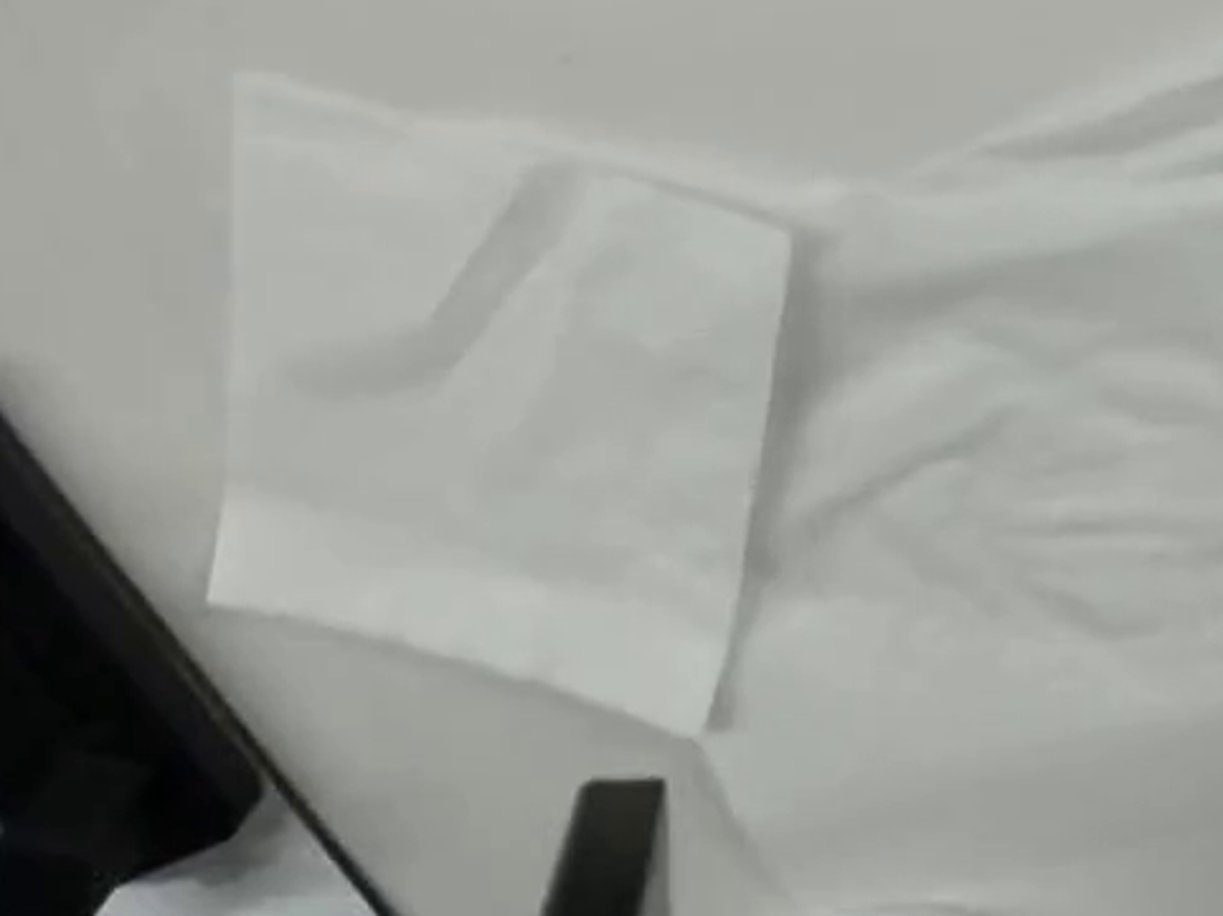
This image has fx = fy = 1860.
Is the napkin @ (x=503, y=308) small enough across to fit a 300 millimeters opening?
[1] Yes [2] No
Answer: [1] Yes
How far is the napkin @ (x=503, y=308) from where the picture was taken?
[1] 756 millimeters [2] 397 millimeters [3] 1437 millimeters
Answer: [2] 397 millimeters
